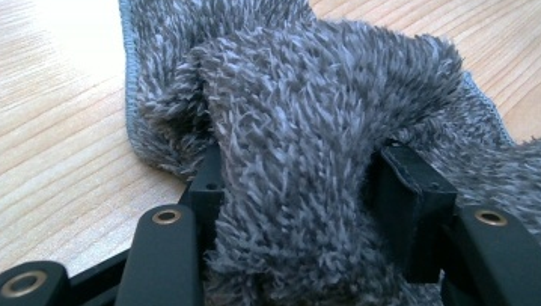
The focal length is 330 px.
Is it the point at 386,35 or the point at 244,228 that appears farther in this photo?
the point at 386,35

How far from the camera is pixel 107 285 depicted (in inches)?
2.63

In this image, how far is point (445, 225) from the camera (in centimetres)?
6.8

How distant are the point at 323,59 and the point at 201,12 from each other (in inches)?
1.74

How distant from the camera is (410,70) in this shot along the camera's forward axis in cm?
9.0

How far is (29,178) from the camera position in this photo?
0.112 m

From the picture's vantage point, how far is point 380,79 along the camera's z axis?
8.7 centimetres

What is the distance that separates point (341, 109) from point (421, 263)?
1.54 inches

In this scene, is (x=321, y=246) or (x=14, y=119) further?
(x=14, y=119)

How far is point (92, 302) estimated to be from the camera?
63mm

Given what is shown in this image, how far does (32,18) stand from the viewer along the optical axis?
0.153 m

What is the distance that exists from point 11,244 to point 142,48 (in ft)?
0.276

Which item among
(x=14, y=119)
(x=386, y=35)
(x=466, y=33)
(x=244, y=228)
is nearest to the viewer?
(x=244, y=228)

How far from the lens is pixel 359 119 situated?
8.0 cm

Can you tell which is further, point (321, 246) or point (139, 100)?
point (139, 100)

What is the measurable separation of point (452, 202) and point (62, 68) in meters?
0.152

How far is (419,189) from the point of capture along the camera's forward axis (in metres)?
0.068

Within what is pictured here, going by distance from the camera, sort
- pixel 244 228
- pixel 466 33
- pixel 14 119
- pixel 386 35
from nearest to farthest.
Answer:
pixel 244 228 < pixel 386 35 < pixel 14 119 < pixel 466 33

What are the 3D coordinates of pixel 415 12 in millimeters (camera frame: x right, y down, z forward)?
(81, -79, 183)

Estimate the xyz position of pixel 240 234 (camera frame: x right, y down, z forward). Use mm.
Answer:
(-6, 17, 70)

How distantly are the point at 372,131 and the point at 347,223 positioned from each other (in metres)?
0.026

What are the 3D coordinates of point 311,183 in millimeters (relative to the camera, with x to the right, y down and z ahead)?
(9, 7, 71)

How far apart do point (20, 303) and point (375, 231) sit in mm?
73
